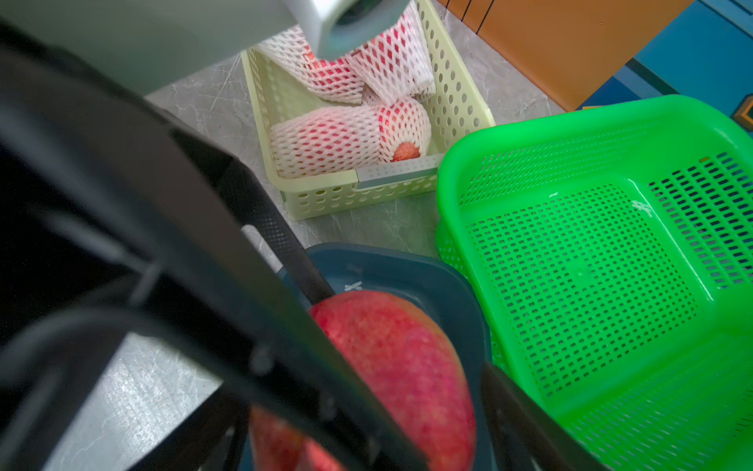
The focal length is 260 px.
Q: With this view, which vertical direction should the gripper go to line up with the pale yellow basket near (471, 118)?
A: up
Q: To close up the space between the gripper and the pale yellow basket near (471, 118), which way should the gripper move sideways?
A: right
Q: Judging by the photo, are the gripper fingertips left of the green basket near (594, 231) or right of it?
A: left
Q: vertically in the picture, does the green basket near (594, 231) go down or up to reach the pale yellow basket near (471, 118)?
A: up
